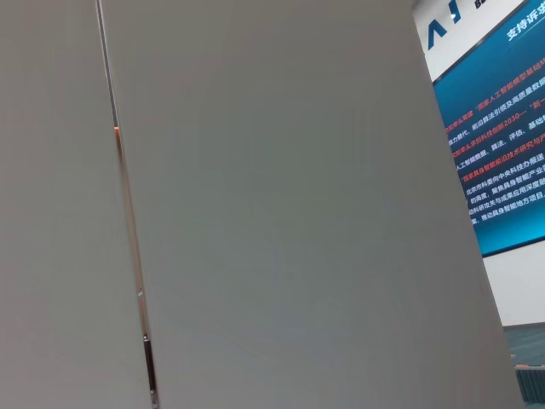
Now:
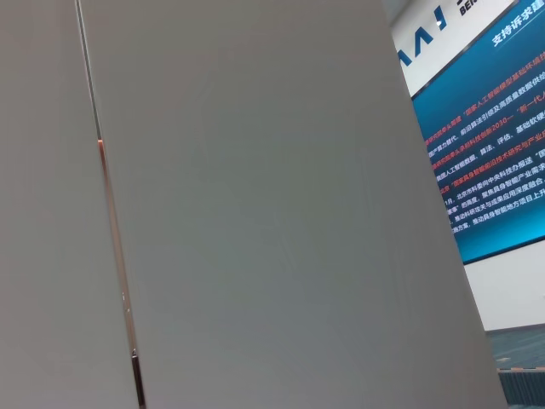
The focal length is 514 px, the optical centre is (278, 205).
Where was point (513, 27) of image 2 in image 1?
[528, 21]
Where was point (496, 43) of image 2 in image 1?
[510, 38]
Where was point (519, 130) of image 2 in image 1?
[531, 126]
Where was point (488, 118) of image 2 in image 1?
[500, 113]
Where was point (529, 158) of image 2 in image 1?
[540, 155]
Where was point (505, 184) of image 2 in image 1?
[515, 180]
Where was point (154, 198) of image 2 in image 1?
[170, 187]
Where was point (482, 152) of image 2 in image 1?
[493, 147]
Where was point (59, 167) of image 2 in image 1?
[74, 152]
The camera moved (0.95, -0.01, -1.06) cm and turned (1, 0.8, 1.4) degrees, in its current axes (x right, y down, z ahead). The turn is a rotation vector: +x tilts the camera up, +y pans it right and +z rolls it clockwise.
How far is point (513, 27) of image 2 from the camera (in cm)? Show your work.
Match in image 1: (528, 21)
Lens distortion: small
With the camera's turn undone = (528, 21) rotated by (-1, -0.8, -1.4) degrees = (513, 26)
Shift in y = 26 - 27 = -1 px, too small to triangulate
Depth by eye ≈ 573.8 cm
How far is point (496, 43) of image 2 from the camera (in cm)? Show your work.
Match in image 1: (510, 38)
Lens distortion: small
With the camera's turn undone = (510, 38) rotated by (-1, -0.8, -1.4) degrees = (496, 43)
Shift in x = 496 - 496 = 0 px, too small to triangulate
Depth by eye ≈ 595.7 cm
